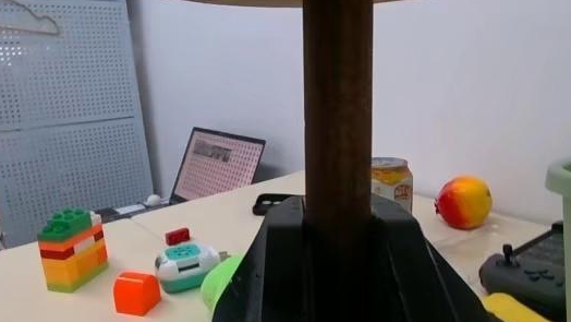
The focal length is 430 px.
Can you estimate how wide the orange block at pixel (136, 289) actually is in metres? Reply in plain English.
Answer:
I'd say 0.045 meters.
distance camera the green plush
Use metres. Reply in plain English.
Answer:
Looks like 0.389 meters.
Range to the orange block at pixel (136, 289) in metres? Reply in plain English.
Answer:
0.424 meters from the camera.
